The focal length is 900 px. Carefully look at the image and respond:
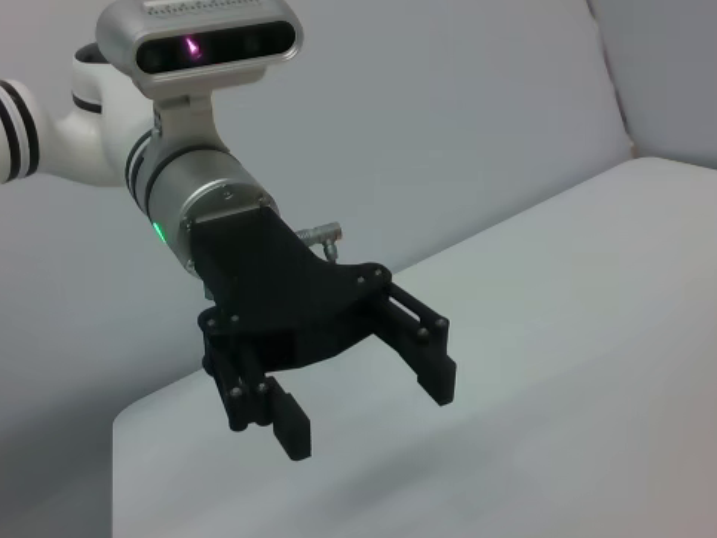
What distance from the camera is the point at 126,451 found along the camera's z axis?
0.772 meters

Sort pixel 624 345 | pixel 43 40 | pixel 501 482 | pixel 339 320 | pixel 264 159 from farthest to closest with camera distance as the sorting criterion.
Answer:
pixel 264 159 → pixel 43 40 → pixel 624 345 → pixel 501 482 → pixel 339 320

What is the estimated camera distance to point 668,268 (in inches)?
27.31

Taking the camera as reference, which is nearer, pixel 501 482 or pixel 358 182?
pixel 501 482

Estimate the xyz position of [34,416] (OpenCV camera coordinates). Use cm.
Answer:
(-31.0, 14.2, 86.1)

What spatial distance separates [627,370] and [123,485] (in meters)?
0.397

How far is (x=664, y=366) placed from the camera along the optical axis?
0.578 m

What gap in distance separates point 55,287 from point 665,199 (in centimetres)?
56.2

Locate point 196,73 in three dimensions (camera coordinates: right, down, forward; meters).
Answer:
(-0.073, -0.089, 0.409)

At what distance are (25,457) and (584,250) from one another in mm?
560

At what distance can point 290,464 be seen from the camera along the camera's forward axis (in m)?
0.646

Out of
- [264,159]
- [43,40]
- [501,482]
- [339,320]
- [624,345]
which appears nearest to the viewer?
[339,320]

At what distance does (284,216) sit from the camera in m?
0.882

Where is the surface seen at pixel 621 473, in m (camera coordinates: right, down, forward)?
(0.144, 0.112, 0.499)

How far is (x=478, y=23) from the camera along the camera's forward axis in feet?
2.907

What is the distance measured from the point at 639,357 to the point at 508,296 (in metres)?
0.176

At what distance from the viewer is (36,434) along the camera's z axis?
0.865m

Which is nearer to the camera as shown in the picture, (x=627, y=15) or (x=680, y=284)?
(x=680, y=284)

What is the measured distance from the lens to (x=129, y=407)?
33.87 inches

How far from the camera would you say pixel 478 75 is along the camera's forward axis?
0.900 metres

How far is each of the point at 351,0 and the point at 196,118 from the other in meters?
0.427

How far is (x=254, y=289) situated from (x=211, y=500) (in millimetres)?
298

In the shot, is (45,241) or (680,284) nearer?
(680,284)
